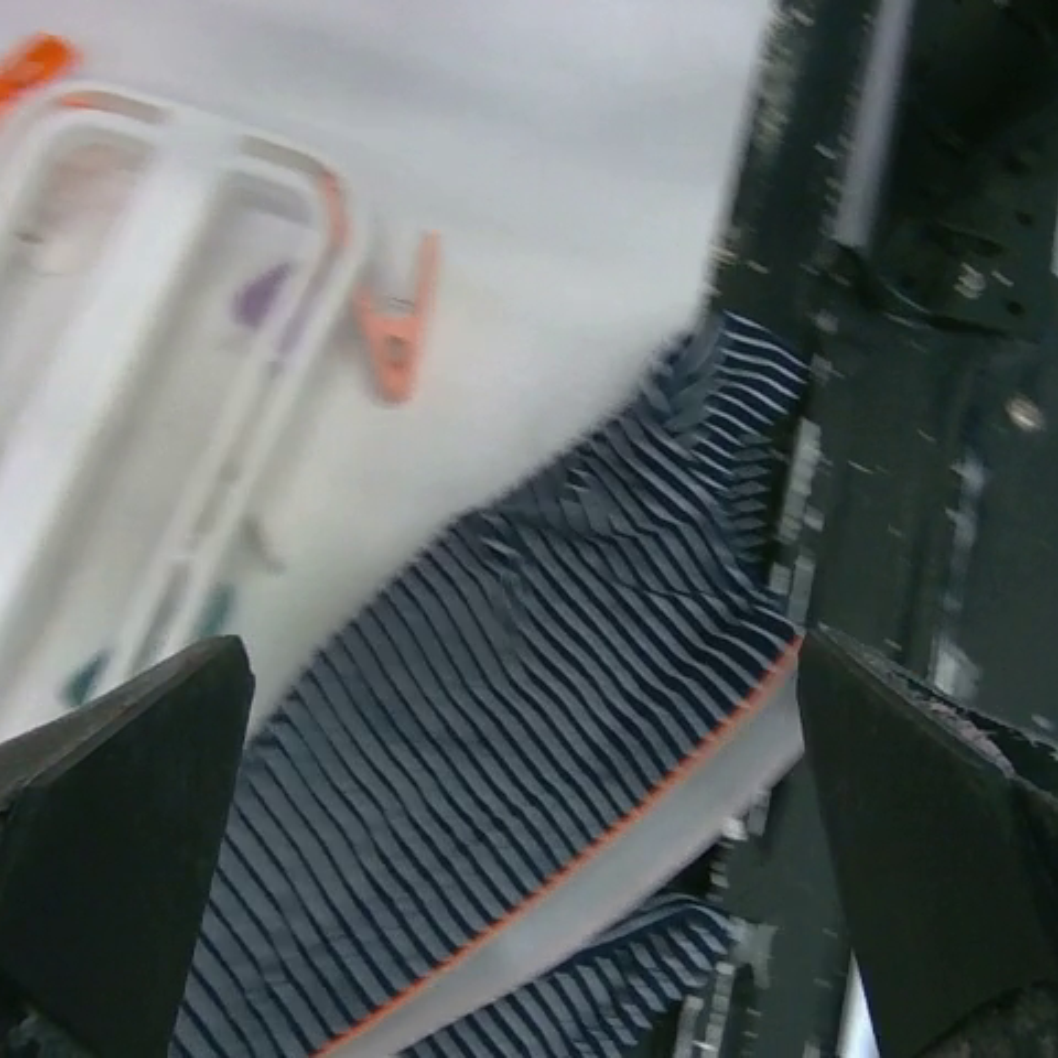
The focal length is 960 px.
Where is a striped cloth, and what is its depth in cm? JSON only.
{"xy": [576, 640], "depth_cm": 29.9}
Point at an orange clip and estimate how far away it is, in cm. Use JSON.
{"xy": [36, 65], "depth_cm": 35.5}
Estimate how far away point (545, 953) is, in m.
0.277
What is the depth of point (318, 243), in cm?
30.7
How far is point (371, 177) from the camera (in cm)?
36.8
